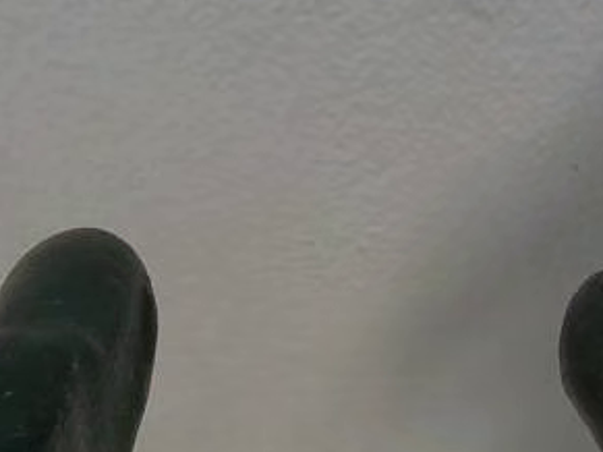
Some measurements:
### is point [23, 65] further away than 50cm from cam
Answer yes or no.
no

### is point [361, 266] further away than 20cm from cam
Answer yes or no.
yes

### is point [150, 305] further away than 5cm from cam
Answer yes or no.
yes

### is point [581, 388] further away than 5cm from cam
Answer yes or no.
yes

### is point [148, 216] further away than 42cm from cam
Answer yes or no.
no

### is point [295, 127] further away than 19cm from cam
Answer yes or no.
yes

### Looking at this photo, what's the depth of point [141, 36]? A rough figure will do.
22cm

